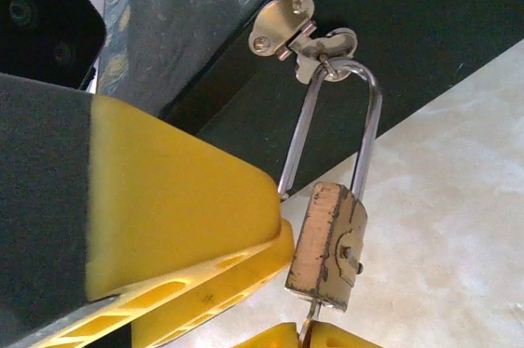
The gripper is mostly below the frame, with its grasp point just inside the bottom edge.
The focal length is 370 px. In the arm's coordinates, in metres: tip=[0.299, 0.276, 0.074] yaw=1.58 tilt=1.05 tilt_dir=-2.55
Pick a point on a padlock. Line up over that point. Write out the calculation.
Padlock: pixel (326, 266)
Spot straight below the gripper: (301, 344)
Gap right in the image ≈ 0.014 m
Gap up in the image ≈ 0.017 m
Image right, in the arm's axes = (cos(yaw), sin(yaw)) = (cos(1.58), sin(1.58)) = (-0.009, 1.000)
Image up, in the arm's axes = (-sin(yaw), cos(yaw)) = (-1.000, -0.009)
Move = gap right · image right + gap up · image up = 0.014 · (-0.009, 1.000) + 0.017 · (-1.000, -0.009) = (-0.017, 0.014) m
New position = tip + move = (0.299, 0.276) + (-0.017, 0.014) = (0.282, 0.290) m
Length of the move = √((-0.017)² + 0.014²) = 0.022 m
Lined up before moving (within 0.02 m)? 0.022 ≥ 0.02, so no
